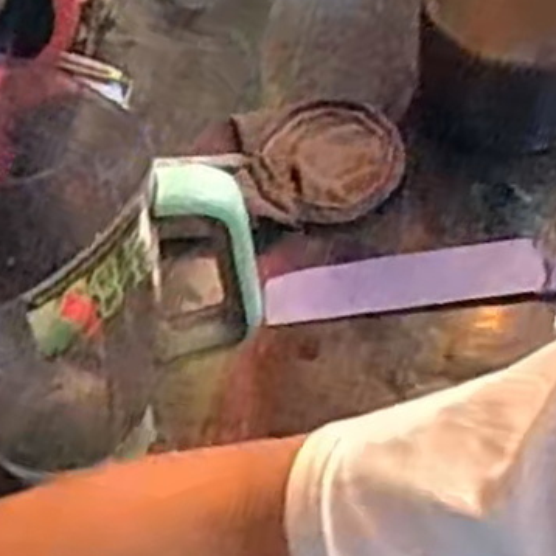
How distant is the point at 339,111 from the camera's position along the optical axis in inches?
34.29

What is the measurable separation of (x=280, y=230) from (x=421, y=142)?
12.5 cm

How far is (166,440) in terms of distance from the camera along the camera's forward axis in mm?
732

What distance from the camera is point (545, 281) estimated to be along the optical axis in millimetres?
780

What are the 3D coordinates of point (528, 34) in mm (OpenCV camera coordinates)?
(159, -154, 736)

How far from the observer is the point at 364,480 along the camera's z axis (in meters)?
0.37

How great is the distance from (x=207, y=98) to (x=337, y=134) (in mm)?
139

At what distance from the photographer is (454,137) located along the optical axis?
0.85m

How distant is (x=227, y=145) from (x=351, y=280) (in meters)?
0.14

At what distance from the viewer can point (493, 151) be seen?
84.8cm

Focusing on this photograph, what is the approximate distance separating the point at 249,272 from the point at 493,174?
30.4 centimetres

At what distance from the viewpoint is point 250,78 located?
37.26 inches

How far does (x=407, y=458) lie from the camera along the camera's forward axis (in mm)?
361

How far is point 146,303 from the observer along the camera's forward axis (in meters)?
0.65

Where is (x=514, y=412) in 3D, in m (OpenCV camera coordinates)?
(0.070, 0.040, 0.347)

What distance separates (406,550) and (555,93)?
21.86 inches

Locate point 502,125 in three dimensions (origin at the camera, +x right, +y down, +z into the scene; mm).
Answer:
(164, -112, 852)

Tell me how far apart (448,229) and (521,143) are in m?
0.09
